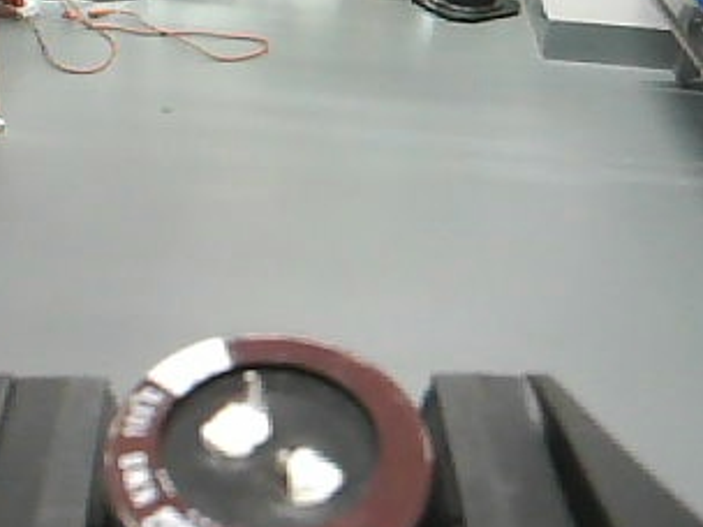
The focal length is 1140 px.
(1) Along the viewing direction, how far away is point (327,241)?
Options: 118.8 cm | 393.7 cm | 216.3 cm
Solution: 216.3 cm
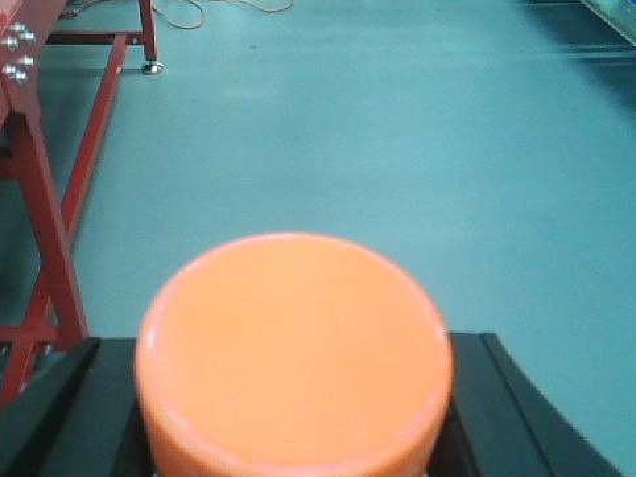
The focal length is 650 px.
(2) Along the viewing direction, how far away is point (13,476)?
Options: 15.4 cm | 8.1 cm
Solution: 8.1 cm
